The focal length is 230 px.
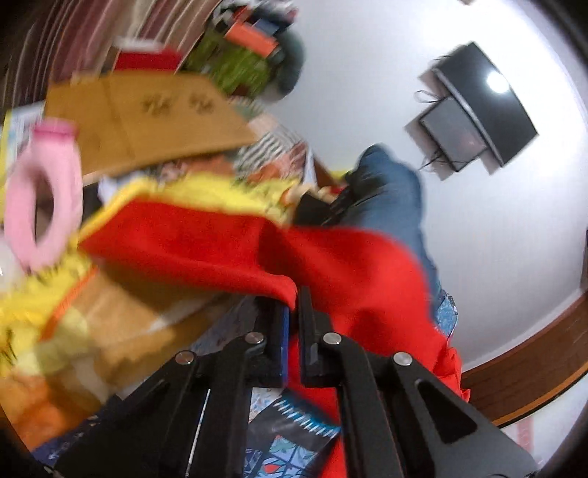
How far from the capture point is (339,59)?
3.445 feet

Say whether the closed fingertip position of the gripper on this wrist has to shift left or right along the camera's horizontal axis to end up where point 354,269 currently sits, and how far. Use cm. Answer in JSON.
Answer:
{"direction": "right", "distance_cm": 3.9}

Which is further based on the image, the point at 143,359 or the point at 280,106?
the point at 280,106

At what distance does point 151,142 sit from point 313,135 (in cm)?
117.5

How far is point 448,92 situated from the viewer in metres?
0.876

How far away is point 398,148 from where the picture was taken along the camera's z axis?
1.177m

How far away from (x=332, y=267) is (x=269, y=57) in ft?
4.246

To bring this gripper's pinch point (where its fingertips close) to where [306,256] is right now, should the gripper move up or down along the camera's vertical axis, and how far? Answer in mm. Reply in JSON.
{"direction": "up", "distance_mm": 23}

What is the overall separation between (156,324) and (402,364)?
0.184m

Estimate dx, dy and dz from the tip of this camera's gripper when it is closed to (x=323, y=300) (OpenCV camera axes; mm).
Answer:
(17, 3, 2)

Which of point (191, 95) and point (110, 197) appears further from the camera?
point (191, 95)

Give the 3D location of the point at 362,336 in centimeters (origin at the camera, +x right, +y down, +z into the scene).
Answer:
(4.8, 7.0, 14.5)

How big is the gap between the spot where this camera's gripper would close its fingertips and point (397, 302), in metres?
0.077

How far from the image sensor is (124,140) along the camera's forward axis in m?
0.296

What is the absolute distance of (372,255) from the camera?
0.144m

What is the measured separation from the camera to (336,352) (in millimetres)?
70

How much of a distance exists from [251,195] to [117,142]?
0.924 feet

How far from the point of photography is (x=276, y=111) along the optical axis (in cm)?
135.4

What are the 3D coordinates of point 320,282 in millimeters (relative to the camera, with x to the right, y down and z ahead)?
(16, 27, 135)

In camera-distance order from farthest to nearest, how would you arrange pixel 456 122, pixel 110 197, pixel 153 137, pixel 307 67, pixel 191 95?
pixel 307 67
pixel 456 122
pixel 191 95
pixel 153 137
pixel 110 197

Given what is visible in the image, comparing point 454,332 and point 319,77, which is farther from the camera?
point 454,332

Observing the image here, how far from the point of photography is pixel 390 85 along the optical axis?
1.021 metres

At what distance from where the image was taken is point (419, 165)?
3.828ft

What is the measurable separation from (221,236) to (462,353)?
8.034 feet

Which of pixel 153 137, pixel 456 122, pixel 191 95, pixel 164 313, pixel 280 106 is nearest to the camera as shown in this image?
pixel 164 313

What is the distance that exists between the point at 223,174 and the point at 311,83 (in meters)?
1.063

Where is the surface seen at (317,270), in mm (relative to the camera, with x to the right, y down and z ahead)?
(14, 20, 138)
